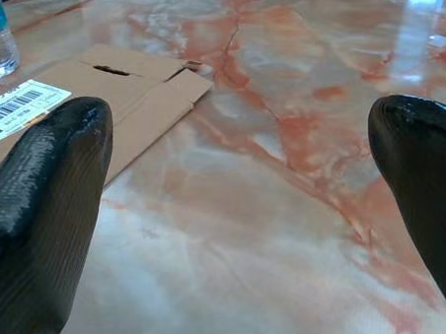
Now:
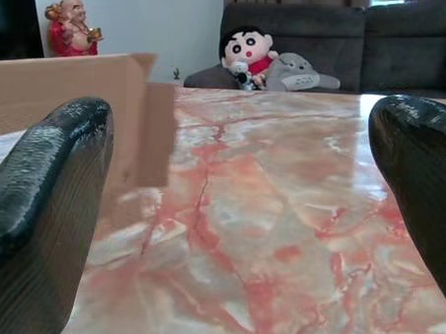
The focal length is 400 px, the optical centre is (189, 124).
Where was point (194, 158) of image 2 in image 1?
[224, 8]
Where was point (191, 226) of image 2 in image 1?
[218, 67]
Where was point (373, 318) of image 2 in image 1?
hidden
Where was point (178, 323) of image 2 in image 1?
[199, 151]
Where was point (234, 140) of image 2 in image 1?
out of view
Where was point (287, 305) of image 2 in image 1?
[325, 139]
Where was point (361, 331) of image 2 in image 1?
hidden
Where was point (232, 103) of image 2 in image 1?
out of view
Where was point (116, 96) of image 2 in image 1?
out of view
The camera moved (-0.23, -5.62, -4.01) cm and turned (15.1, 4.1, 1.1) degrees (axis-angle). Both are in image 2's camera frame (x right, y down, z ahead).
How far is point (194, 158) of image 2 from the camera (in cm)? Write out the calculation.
In image 1: (224, 8)
Lens distortion: small
Without the rotation = (224, 8) rotated by (-15.1, -4.1, -1.1) degrees = (193, 116)
Disparity in y = 116 - 158 = -42 px
Pixels from centre = 116 - 124 = -8 px
Depth = (focal length * move down - pixels from centre * move ahead) / disparity = (400 * (-5.62) - (-8) * (-4.01)) / (-42) = (-2248 - 32.08) / (-42) = -2280.08 / (-42) = 54.3 cm
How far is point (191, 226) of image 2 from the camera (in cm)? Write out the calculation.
In image 1: (218, 67)
Lens distortion: small
Without the rotation = (218, 67) rotated by (-15.1, -4.1, -1.1) degrees = (189, 173)
Disparity in y = 173 - 226 = -53 px
Pixels from centre = 173 - 124 = 49 px
Depth = (focal length * move down - pixels from centre * move ahead) / disparity = (400 * (-5.62) - 49 * (-4.01)) / (-53) = (-2248 - (-196.49)) / (-53) = -2051.51 / (-53) = 38.7 cm
